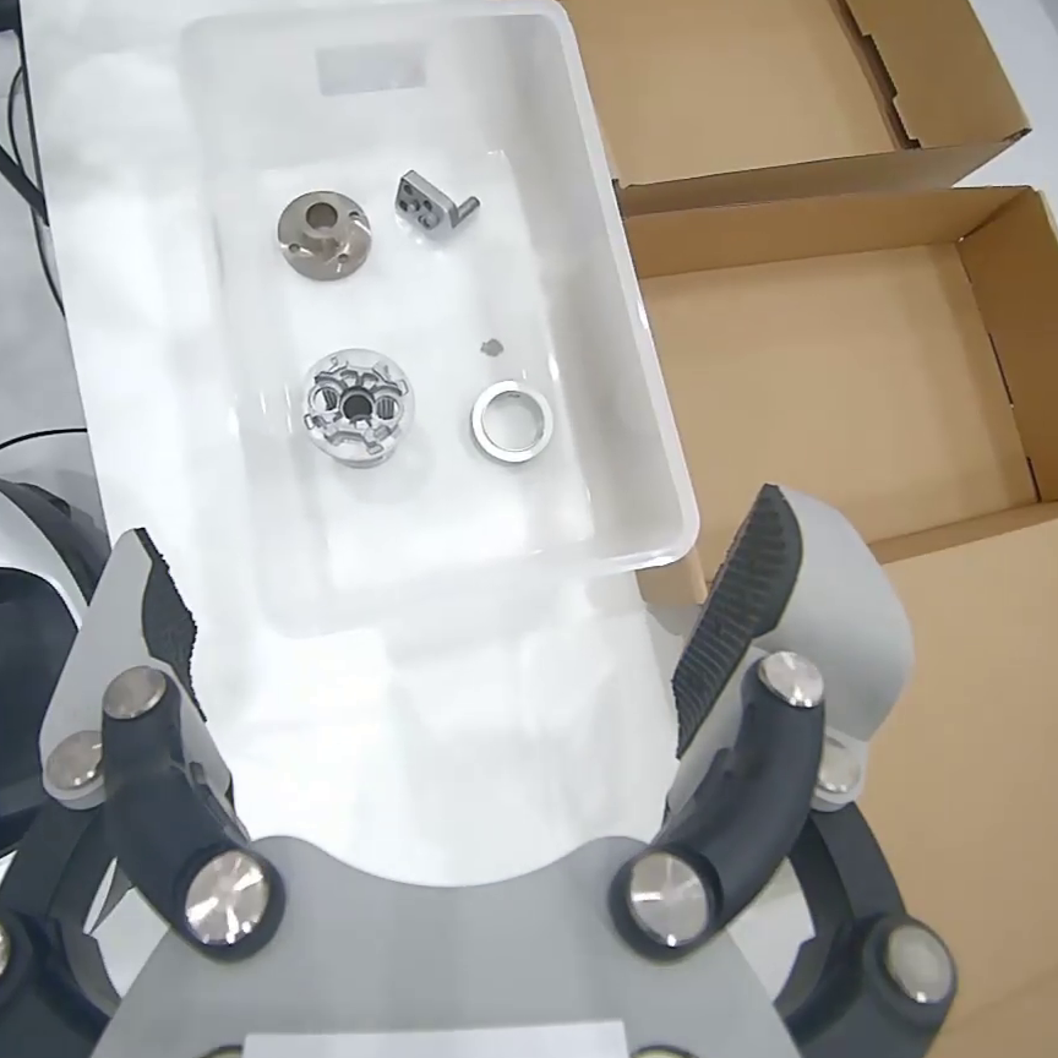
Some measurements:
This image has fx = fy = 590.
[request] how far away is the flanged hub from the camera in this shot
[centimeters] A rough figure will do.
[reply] roughly 35 cm
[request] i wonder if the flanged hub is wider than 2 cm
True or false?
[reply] true
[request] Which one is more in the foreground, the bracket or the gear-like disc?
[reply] the gear-like disc
